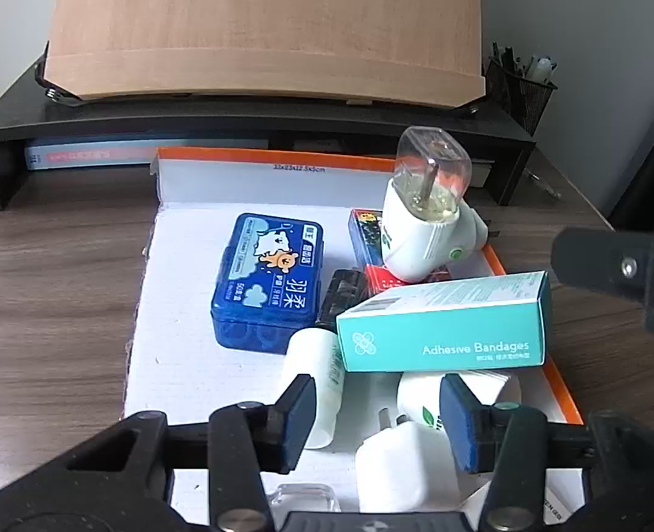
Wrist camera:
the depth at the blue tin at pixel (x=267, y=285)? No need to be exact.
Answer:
Depth: 10 inches.
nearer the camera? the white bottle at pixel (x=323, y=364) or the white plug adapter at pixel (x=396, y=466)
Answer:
I'd say the white plug adapter.
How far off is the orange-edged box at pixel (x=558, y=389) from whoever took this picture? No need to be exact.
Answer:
9 inches, roughly.
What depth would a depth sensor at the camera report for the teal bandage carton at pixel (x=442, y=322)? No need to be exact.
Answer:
Approximately 8 inches.
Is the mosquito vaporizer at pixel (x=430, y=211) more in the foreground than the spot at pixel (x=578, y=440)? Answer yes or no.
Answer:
No
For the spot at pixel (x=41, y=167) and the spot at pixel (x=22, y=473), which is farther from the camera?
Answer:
It would be the spot at pixel (x=41, y=167).
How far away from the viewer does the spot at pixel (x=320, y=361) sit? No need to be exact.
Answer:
That's 9 inches.
